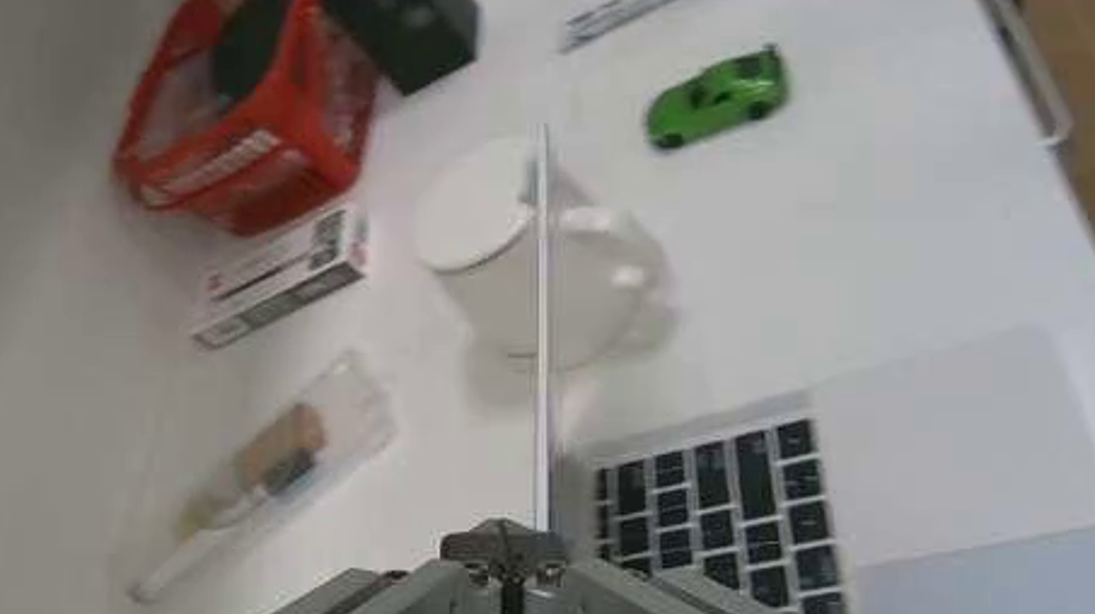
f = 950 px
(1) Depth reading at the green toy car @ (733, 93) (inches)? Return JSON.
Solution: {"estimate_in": 21}
